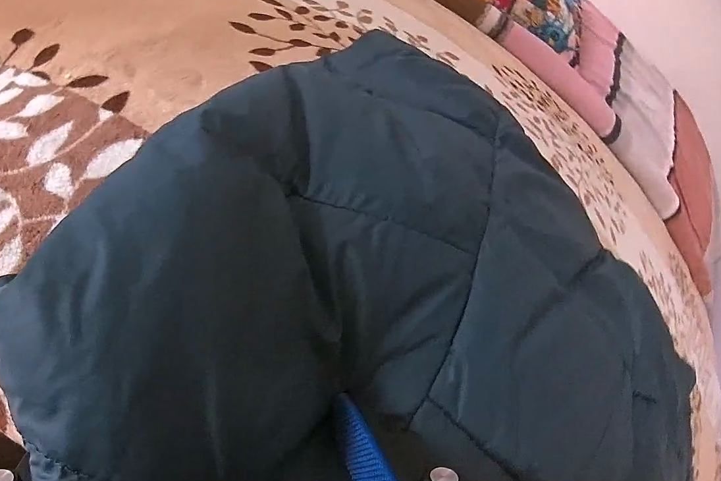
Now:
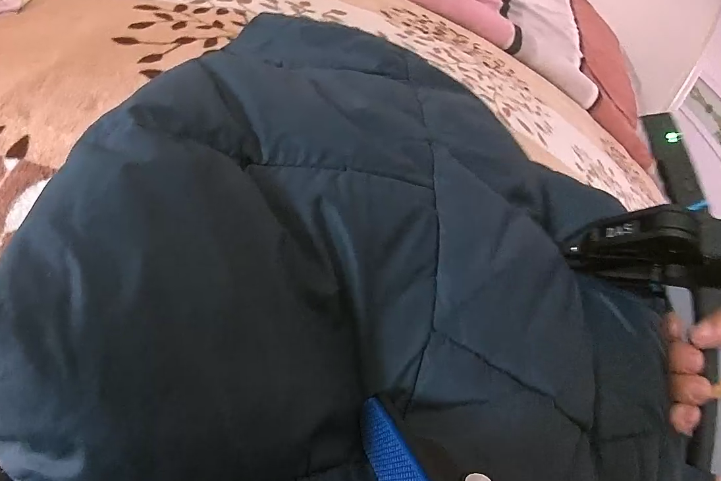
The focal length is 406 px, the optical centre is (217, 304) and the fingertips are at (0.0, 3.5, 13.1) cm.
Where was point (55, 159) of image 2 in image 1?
[149, 122]
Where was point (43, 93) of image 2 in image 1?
[151, 57]
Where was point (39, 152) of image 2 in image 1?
[135, 111]
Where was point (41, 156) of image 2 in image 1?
[135, 115]
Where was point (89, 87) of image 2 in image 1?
[197, 63]
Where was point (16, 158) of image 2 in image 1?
[112, 111]
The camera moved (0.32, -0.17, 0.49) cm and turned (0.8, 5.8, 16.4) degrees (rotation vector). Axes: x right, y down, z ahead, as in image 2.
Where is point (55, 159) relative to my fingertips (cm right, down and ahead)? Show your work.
Match in image 1: (149, 122)
Lens distortion: too large to triangulate
Estimated depth ≈ 21.2 cm
Right of the camera ≈ -9.4 cm
Down from the camera ≈ -8.5 cm
From the fingertips = (right, down, depth) - fingertips = (-9.4, -8.5, 21.2) - (0.0, 3.5, 13.1) = (-9.4, -12.0, 8.1) cm
Would the fingertips close on that exact spot? no
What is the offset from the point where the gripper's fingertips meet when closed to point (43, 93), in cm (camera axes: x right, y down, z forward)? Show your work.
Match in image 1: (151, 57)
Lens distortion: too large to triangulate
Estimated depth ≈ 24.3 cm
Right of the camera ≈ -12.5 cm
Down from the camera ≈ -15.1 cm
From the fingertips = (right, down, depth) - fingertips = (-12.5, -15.1, 24.3) - (0.0, 3.5, 13.1) = (-12.5, -18.6, 11.2) cm
Would the fingertips close on that exact spot? no
